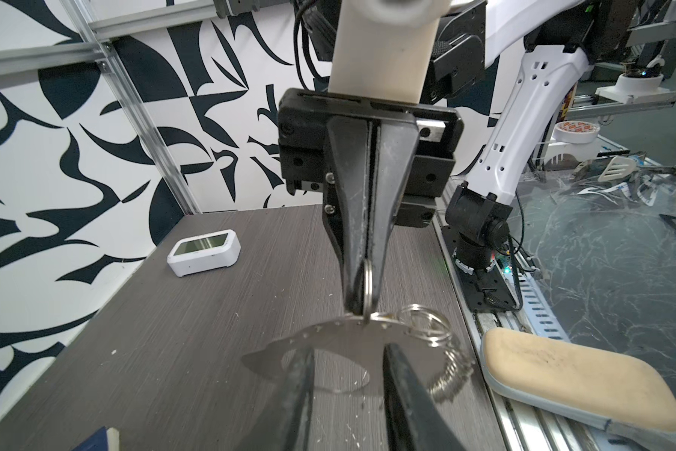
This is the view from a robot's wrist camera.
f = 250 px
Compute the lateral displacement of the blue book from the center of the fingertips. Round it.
31 cm to the left, more or less.
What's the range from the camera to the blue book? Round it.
It's about 32 cm away.
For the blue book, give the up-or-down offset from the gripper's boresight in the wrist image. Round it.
You need 29 cm down.
